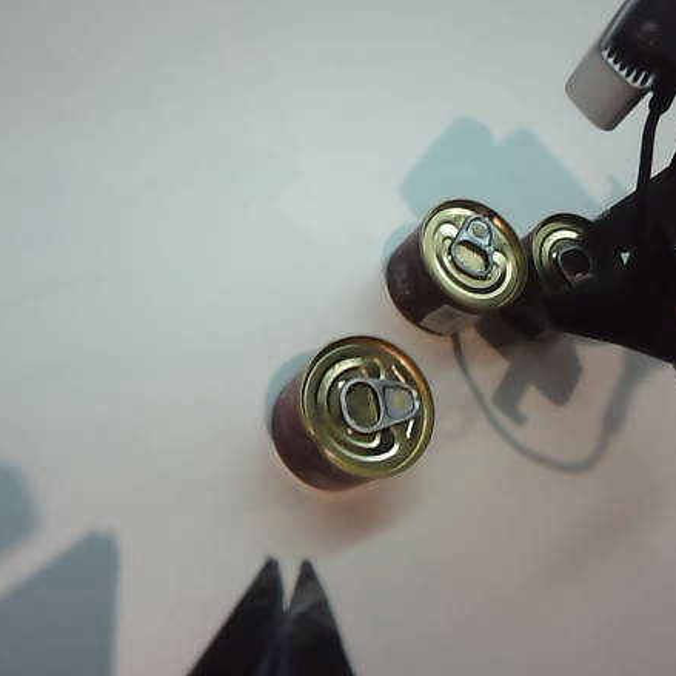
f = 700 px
(1) Would the tool's pointing direction hit within 0.03 m of the gold lid @ (x=470, y=248)? (yes/no)
Solution: No.
(2) How far does the hand have to reach forward to get level with the gold lid @ (x=470, y=248) in metres? Leave out the unit.
Solution: 0.216
(3) Which direction and how far sideways to align the fingertips with the can @ (x=353, y=418) in metres?
Solution: right by 0.007
(4) How much reach is still needed along the approach axis to get level with the can @ (x=353, y=418) in metres? Leave out the unit.
Solution: 0.137
